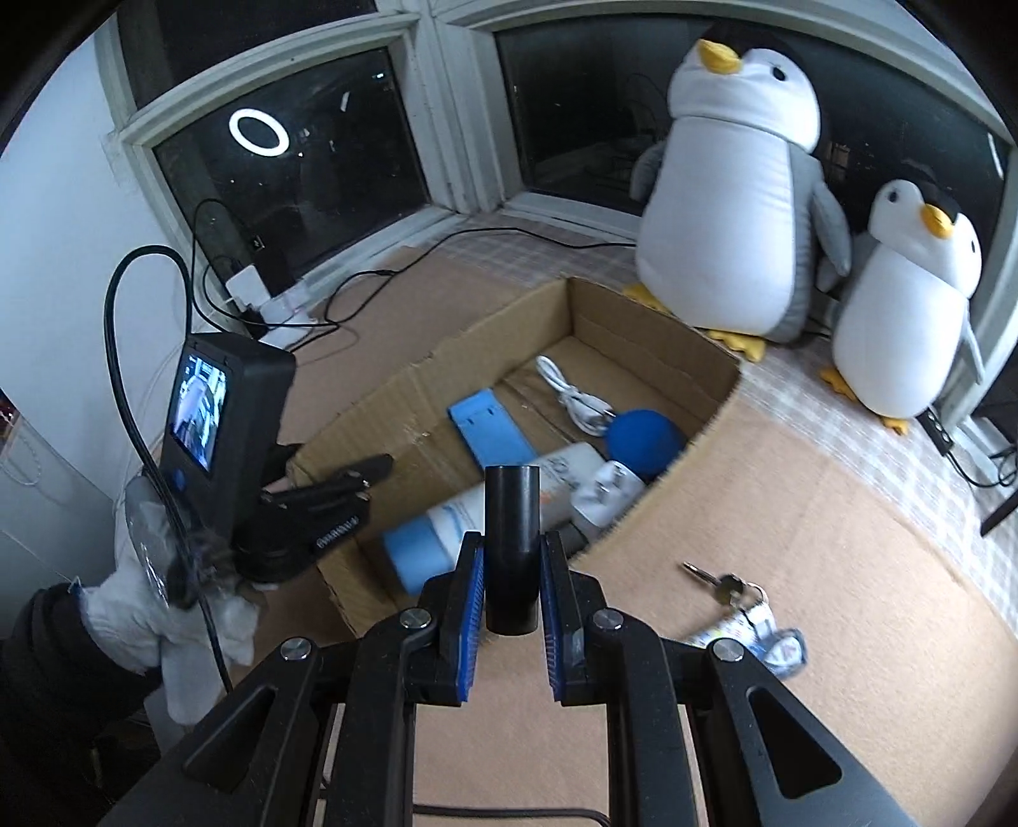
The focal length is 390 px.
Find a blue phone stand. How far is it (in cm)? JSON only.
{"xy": [490, 430], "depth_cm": 28.4}
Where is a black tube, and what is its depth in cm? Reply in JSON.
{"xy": [511, 541], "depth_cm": 11.2}
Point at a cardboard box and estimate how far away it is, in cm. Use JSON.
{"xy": [649, 331], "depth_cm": 26.6}
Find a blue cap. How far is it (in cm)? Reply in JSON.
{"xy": [416, 553], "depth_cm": 19.9}
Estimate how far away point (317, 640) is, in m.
0.216
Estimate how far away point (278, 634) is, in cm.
21.9
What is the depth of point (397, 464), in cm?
28.3
